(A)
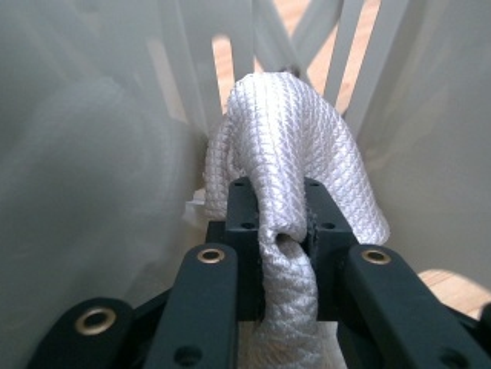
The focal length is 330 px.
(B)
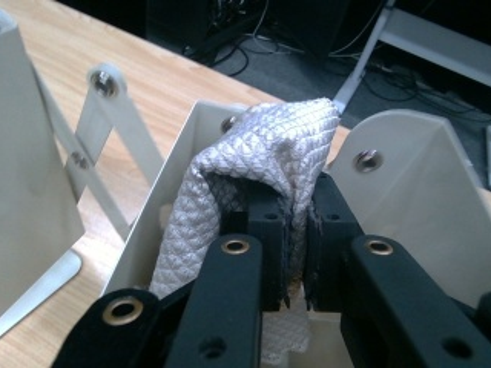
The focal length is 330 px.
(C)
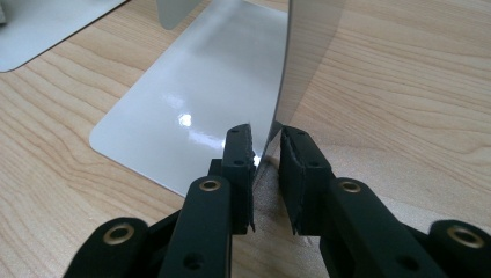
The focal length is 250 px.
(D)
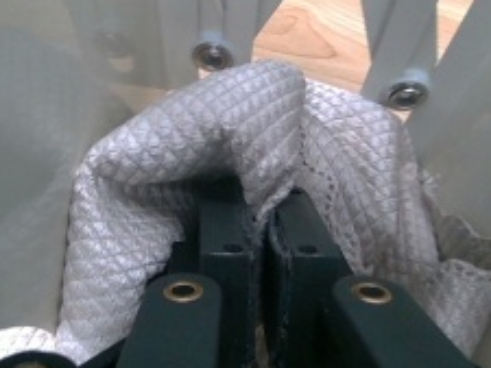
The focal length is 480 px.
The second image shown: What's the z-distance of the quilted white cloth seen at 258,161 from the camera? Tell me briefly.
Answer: Roughly 85 millimetres.
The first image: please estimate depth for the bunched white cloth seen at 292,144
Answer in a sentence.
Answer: I'd say 95 millimetres.
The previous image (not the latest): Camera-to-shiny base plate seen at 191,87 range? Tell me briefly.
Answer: Maybe 139 millimetres.
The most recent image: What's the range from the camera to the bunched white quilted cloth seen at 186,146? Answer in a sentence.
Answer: That's 90 millimetres.
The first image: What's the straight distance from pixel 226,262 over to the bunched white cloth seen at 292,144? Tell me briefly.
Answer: ~41 millimetres
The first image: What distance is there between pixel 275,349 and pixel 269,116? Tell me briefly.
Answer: About 62 millimetres, straight-line.
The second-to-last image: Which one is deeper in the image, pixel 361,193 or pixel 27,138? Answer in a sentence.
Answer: Pixel 27,138 is the farther one.
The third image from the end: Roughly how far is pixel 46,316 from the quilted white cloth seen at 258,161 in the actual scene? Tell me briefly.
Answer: Close to 190 millimetres.
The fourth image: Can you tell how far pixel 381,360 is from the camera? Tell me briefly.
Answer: 57 millimetres.
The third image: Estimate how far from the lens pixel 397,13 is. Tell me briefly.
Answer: 169 millimetres.
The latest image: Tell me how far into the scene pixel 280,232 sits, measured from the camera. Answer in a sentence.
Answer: The depth is 87 millimetres.
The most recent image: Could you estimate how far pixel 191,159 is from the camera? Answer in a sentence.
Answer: Pixel 191,159 sits about 91 millimetres away.
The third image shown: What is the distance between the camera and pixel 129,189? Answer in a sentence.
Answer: The depth is 111 millimetres.
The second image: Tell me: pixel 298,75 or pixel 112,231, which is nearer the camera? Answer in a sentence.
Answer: That would be pixel 112,231.
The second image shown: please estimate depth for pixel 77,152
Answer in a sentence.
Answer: Its depth is about 169 millimetres.
